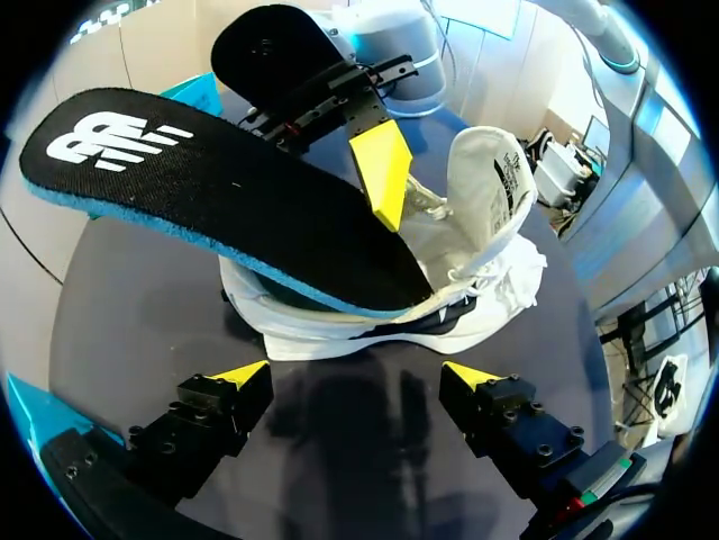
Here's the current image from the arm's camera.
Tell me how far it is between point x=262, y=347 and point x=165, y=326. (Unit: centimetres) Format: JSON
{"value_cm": 12.3}

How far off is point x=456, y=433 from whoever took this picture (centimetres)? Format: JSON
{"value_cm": 16.1}

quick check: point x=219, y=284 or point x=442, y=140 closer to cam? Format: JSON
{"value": "point x=219, y=284"}

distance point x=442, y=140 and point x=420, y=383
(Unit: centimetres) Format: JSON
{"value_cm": 43.2}

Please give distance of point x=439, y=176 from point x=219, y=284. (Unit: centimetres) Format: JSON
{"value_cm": 33.4}

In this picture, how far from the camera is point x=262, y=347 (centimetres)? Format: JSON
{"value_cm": 19.4}

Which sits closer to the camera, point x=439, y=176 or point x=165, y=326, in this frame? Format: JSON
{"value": "point x=165, y=326"}

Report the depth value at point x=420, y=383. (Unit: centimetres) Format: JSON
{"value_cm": 18.5}

